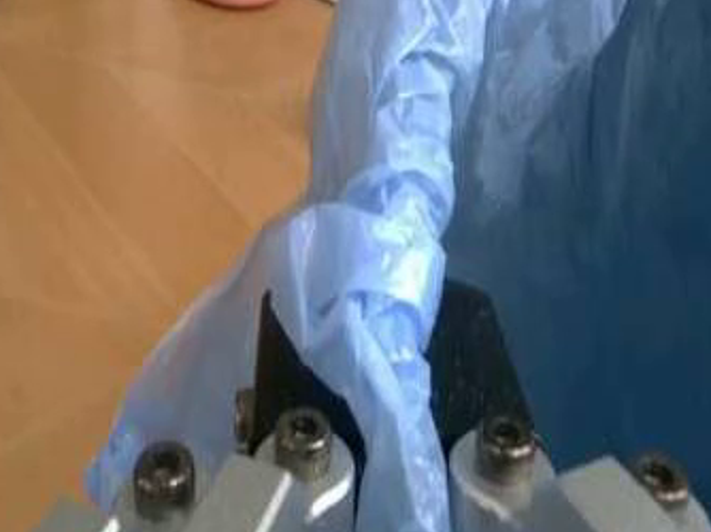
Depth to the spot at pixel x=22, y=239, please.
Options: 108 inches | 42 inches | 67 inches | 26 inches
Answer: 26 inches
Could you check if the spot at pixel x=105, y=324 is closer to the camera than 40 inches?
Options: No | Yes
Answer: Yes
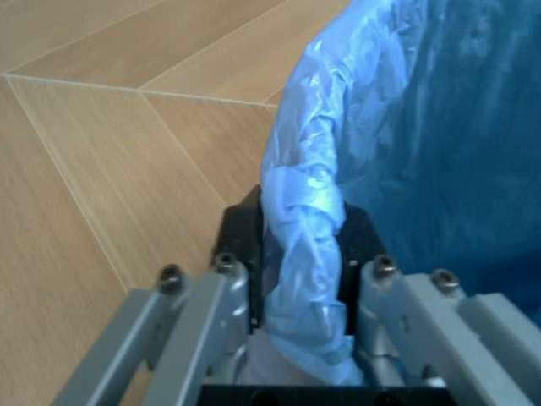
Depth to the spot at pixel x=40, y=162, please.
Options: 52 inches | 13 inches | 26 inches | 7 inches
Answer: 13 inches
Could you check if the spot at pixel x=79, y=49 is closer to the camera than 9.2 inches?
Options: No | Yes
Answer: No
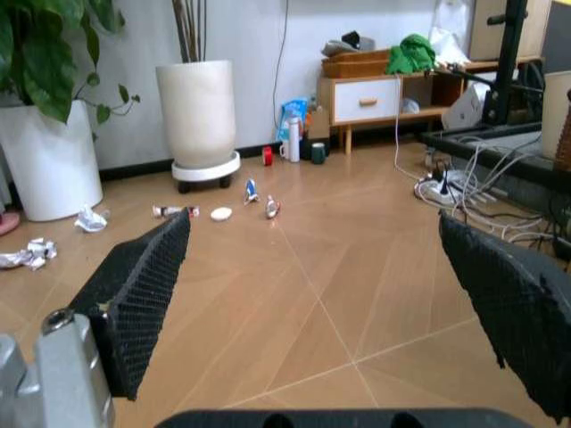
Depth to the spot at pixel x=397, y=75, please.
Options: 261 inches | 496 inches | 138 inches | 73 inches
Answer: 73 inches
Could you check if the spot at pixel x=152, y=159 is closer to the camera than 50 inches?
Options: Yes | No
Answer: No
